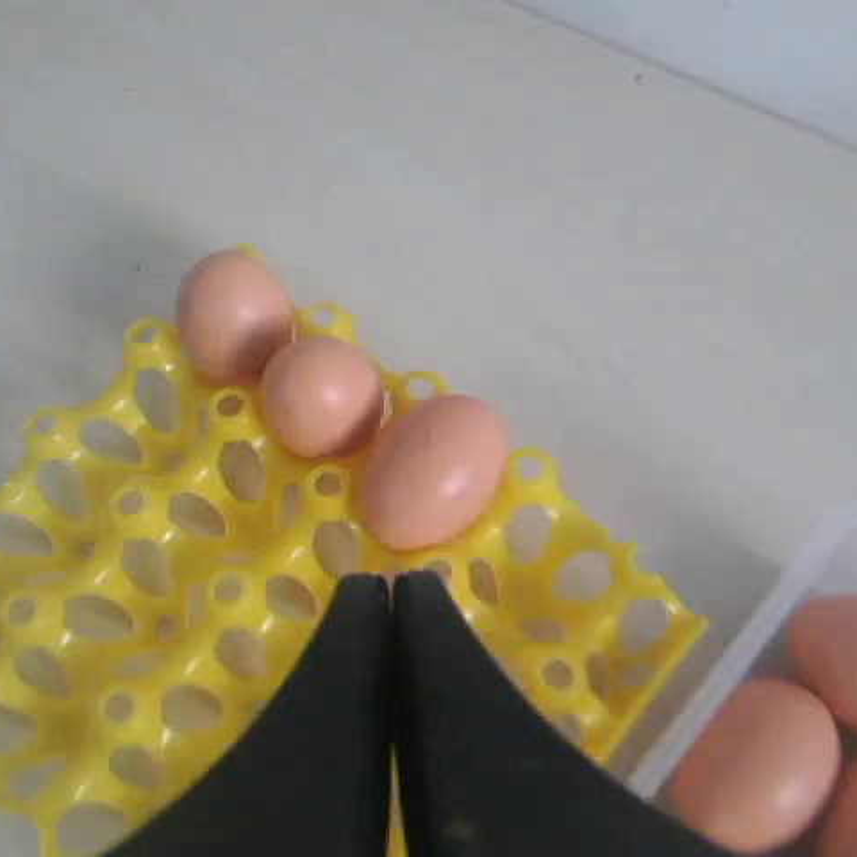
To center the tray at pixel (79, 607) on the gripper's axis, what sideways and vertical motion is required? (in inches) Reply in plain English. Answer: To center the tray at pixel (79, 607) on the tool axis, the gripper moves 4.1 inches to the left and 4.1 inches down.
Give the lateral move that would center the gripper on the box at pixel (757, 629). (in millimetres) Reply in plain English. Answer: The left/right displacement of the box at pixel (757, 629) relative to the tool tip is 120 millimetres to the right.
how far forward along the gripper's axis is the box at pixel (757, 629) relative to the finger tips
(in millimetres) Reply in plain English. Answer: The fingertips would draw even with the box at pixel (757, 629) after a forward move of 134 millimetres.
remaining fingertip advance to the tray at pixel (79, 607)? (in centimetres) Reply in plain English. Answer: Only counting the approach direction, the tray at pixel (79, 607) is forward of the fingertip plane by 16.1 centimetres.
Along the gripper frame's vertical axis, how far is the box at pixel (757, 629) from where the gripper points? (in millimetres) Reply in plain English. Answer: The gripper's vertical error to the box at pixel (757, 629), expressed in its own frame, is 94 millimetres down.
